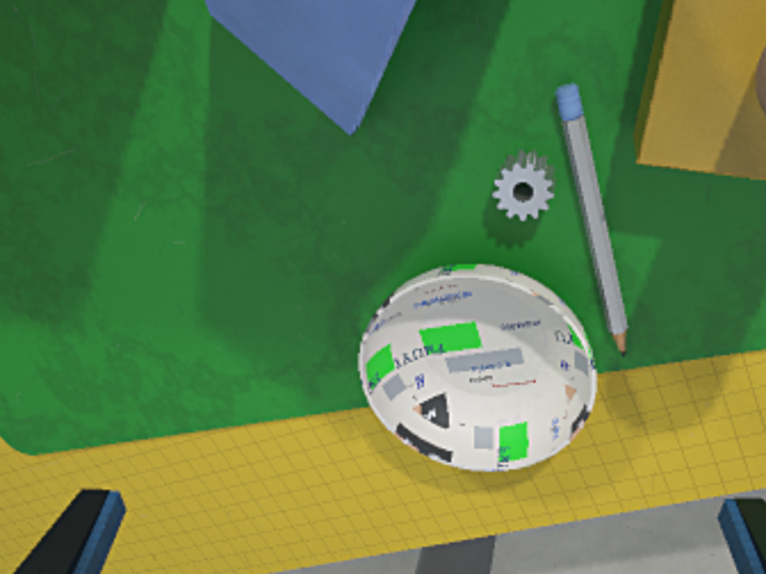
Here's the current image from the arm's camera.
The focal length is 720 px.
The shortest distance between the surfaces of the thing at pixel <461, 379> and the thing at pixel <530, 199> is 1.9 centimeters.
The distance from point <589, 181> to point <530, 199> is 2.1 centimeters.
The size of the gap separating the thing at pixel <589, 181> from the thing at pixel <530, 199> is 0.6 centimeters.
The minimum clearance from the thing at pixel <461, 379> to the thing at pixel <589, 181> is 1.2 centimeters.
